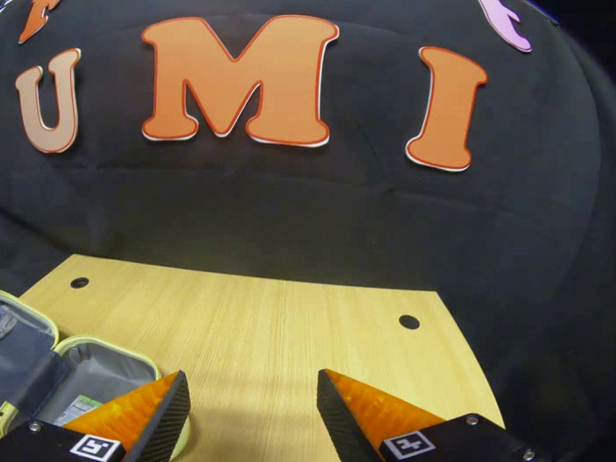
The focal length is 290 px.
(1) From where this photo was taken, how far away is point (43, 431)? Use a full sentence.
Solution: The depth of point (43, 431) is 4.0 cm.
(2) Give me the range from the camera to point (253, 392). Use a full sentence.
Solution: From the viewpoint of this photo, point (253, 392) is 40.1 cm away.
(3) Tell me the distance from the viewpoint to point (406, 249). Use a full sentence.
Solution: The image puts point (406, 249) at a depth of 64.1 cm.
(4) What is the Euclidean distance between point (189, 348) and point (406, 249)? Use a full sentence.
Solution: The estimated distance from point (406, 249) to point (189, 348) is 51.4 cm.
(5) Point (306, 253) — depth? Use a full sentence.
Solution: Point (306, 253) lies at roughly 64.3 cm from the camera.
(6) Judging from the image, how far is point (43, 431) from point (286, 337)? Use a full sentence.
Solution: In the real scene, point (43, 431) and point (286, 337) are separated by 52.8 cm, point to point.
